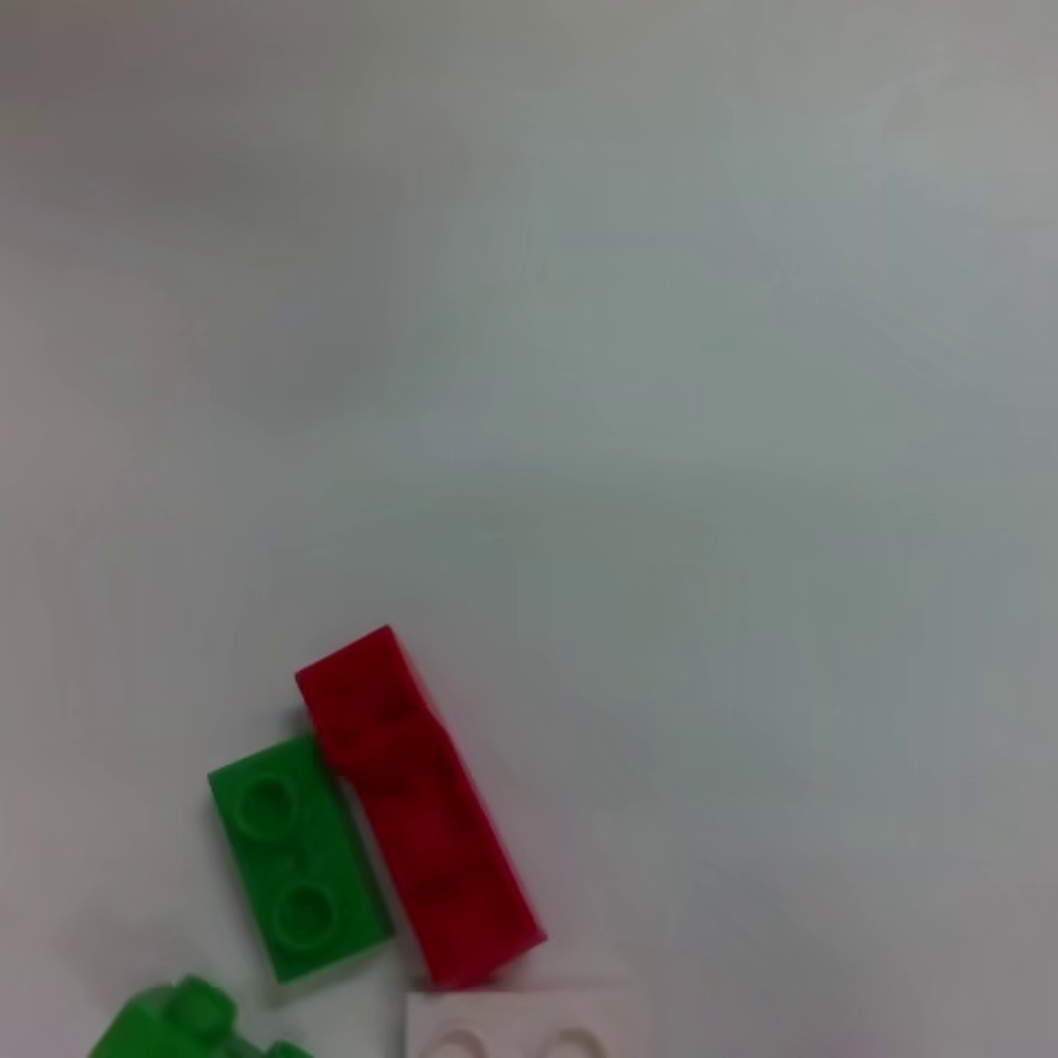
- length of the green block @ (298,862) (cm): 3
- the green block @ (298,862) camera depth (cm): 18
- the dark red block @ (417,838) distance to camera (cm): 18
